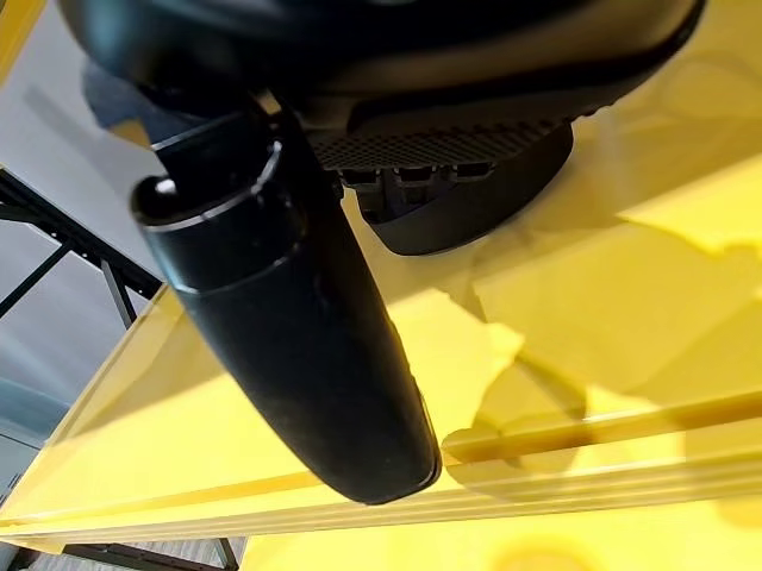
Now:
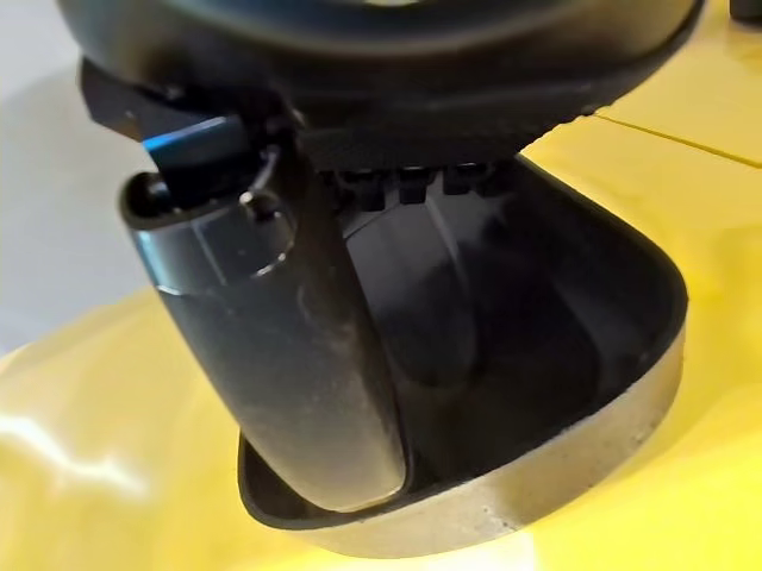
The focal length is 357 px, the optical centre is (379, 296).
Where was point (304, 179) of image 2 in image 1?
on the gripper
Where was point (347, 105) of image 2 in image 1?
on the gripper
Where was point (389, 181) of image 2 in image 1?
on the gripper
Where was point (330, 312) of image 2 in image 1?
on the gripper
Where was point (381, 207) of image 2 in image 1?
on the gripper
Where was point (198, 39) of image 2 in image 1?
on the gripper
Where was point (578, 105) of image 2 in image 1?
on the gripper
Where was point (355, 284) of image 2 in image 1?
on the gripper
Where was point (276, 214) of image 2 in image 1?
on the gripper
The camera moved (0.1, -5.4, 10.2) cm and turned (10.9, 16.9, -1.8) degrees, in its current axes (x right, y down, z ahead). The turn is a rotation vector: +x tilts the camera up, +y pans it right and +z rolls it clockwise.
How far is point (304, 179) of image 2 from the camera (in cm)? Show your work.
In image 1: it moves with the camera, so can't triangulate
Depth by eye ≈ 6.2 cm
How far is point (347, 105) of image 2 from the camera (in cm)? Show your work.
In image 1: it moves with the camera, so can't triangulate
Depth by eye ≈ 5.3 cm
